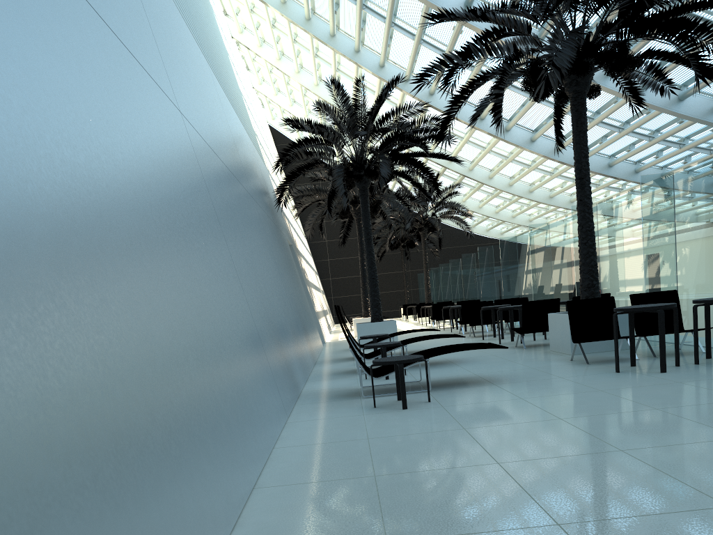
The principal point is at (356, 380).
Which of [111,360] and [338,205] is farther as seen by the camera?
[338,205]

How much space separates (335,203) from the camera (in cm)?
1927

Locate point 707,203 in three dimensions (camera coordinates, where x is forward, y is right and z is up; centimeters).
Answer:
(853, 492, 249)

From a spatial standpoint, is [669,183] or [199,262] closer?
[199,262]

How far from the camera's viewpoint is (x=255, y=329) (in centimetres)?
628

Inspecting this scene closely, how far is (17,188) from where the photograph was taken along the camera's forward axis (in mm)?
2090

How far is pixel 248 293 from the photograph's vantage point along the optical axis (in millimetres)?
6623

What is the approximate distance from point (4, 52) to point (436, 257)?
115 feet

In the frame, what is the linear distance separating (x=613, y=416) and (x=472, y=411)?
131 cm

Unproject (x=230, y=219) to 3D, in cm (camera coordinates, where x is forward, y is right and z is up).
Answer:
(714, -148, 190)

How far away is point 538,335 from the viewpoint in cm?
1415

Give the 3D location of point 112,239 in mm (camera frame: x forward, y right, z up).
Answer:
(2875, -1156, 669)

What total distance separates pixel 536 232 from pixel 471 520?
1324 centimetres

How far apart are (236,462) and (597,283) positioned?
8.03 m

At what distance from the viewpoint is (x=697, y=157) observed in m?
19.7

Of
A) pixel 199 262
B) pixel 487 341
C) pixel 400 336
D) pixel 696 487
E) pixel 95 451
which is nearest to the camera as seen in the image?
pixel 95 451

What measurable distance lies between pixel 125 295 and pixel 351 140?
13025mm

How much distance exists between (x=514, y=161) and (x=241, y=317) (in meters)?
21.4

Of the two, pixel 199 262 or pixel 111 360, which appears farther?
pixel 199 262

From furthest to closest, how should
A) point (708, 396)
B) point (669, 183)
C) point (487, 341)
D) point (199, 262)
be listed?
1. point (487, 341)
2. point (669, 183)
3. point (708, 396)
4. point (199, 262)

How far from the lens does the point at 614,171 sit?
21114mm

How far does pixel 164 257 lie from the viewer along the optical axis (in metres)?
3.69

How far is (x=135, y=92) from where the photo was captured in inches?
172
